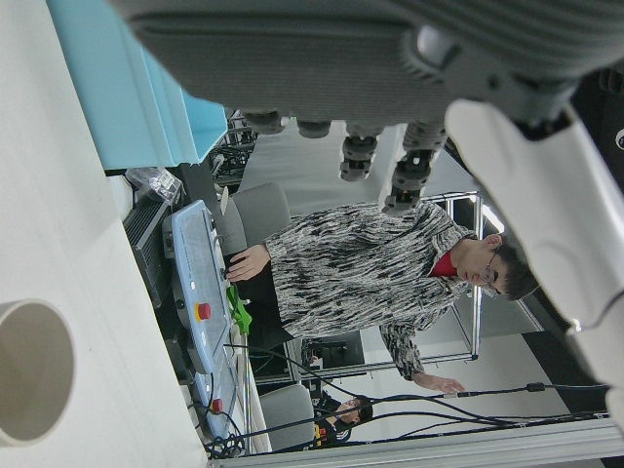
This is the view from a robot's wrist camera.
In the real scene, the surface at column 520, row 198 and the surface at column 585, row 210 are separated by 1 centimetre, point to point.
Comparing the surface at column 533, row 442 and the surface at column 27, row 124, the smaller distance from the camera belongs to the surface at column 27, row 124.
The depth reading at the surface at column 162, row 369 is 66 centimetres.
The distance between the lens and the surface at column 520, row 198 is 9 centimetres.
